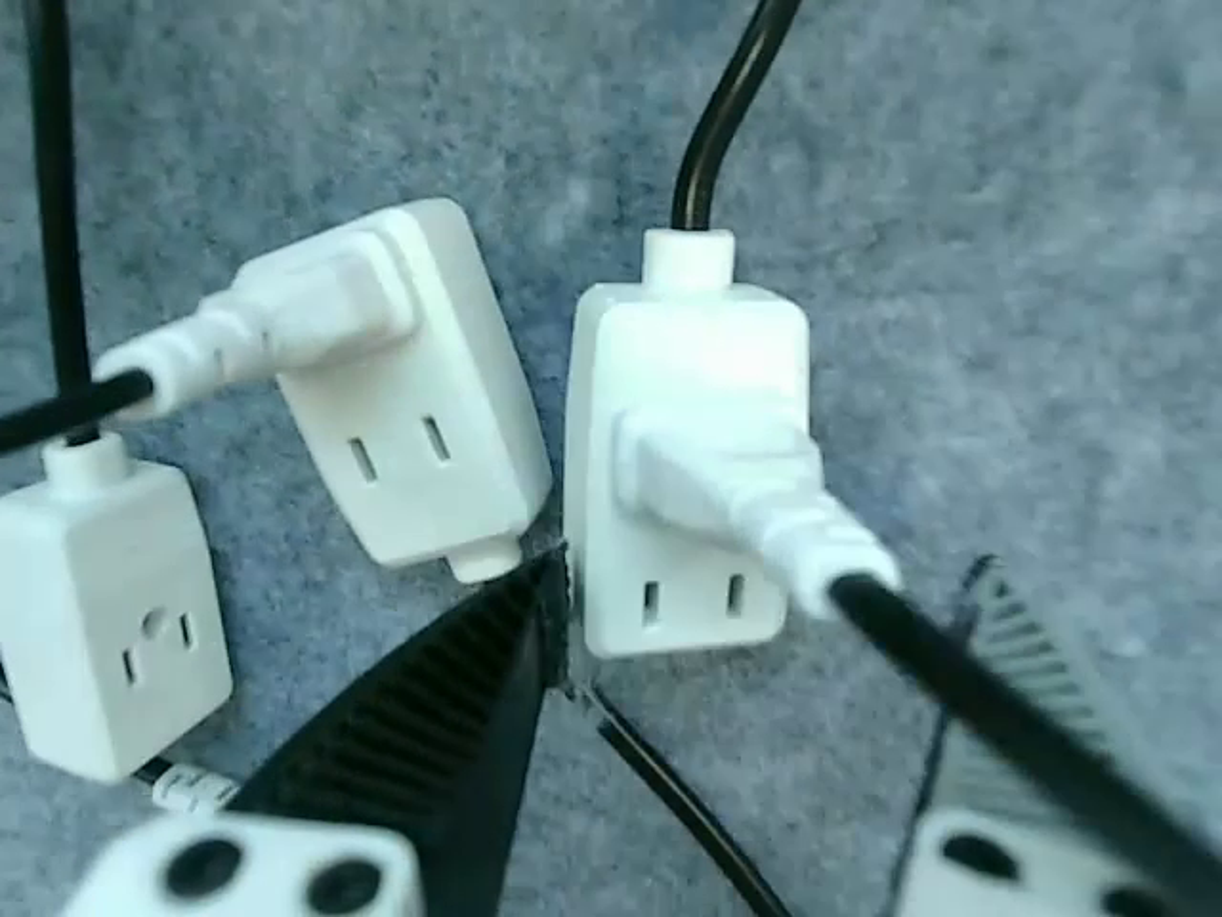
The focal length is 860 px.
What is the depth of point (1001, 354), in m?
0.118
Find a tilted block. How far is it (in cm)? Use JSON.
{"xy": [430, 409], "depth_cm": 11.5}
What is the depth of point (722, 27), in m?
0.112
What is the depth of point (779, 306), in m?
0.104
